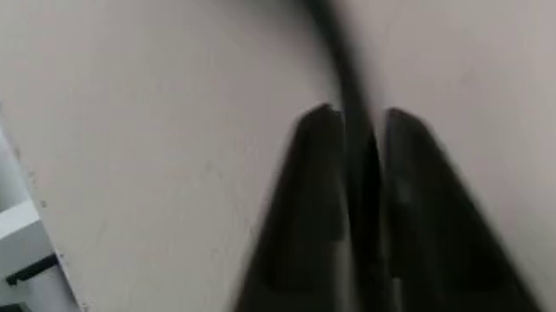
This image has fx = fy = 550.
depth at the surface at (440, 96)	13.3 centimeters
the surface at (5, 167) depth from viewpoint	56.7 centimeters
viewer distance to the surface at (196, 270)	12.9 centimeters
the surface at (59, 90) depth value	13.8 centimeters
